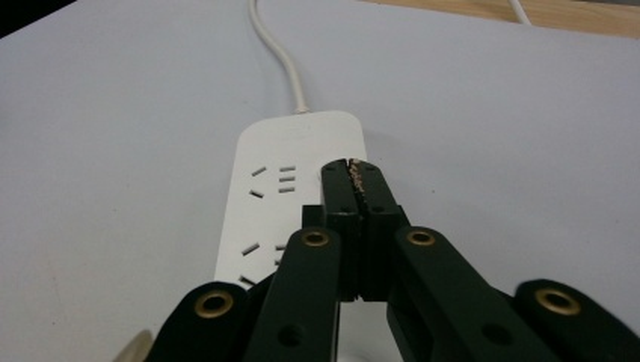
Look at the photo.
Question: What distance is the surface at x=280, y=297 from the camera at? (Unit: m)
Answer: The surface at x=280, y=297 sits about 0.053 m away.

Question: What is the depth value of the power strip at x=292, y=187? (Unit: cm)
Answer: Close to 14.9 cm.

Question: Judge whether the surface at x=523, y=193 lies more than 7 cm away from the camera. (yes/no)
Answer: Yes.

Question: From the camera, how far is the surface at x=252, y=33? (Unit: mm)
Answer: The depth is 328 mm.

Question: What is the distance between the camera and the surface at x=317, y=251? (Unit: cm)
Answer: Around 6.5 cm.

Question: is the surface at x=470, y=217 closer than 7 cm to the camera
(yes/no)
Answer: No.

